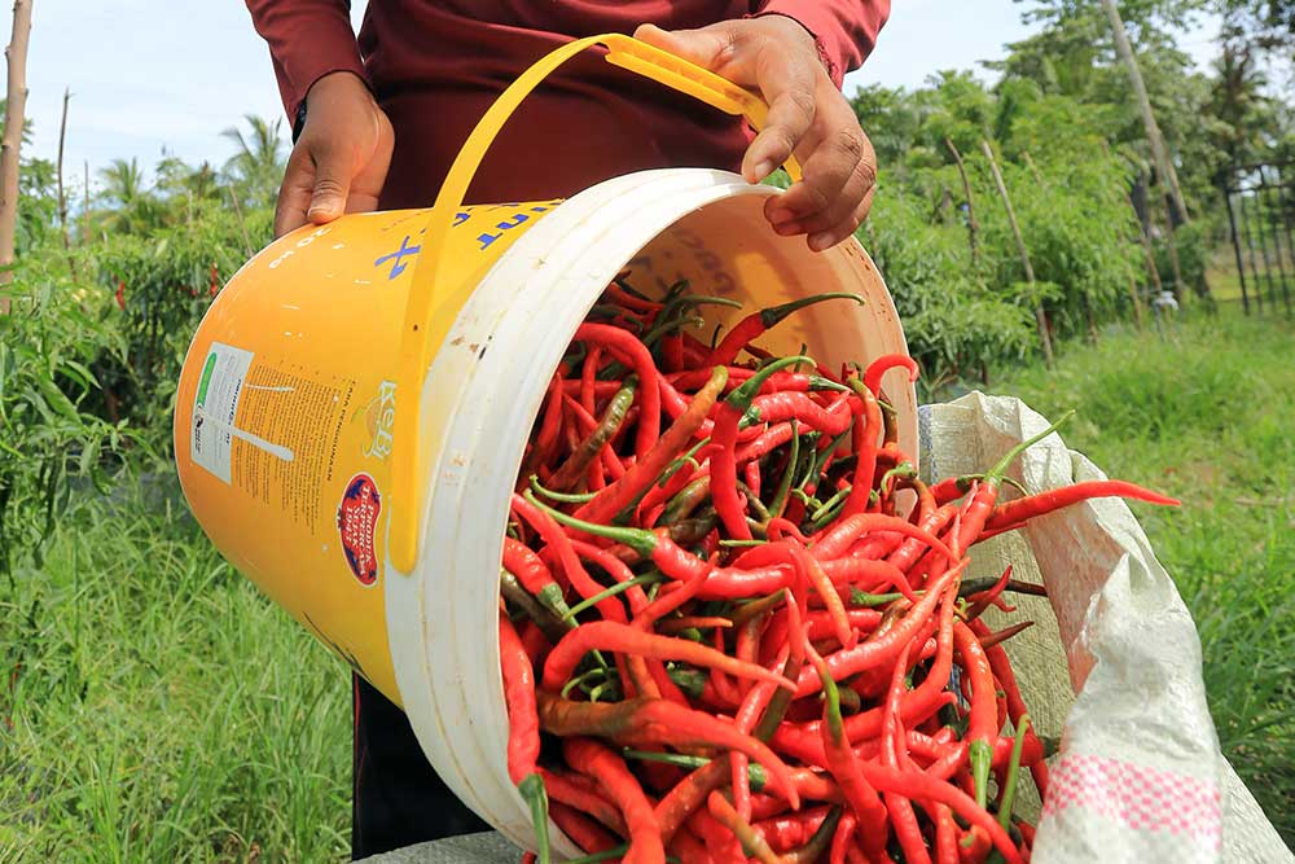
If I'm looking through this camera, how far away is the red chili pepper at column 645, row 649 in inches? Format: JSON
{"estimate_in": 27.9}
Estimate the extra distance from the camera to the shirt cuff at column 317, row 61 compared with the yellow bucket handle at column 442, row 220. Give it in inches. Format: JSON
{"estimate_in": 12.0}
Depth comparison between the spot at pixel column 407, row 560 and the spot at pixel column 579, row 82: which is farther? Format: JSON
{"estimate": "spot at pixel column 579, row 82"}
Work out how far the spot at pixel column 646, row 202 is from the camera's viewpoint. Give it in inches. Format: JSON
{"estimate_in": 29.4}
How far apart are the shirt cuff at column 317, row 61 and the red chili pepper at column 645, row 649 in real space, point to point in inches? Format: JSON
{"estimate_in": 19.7}
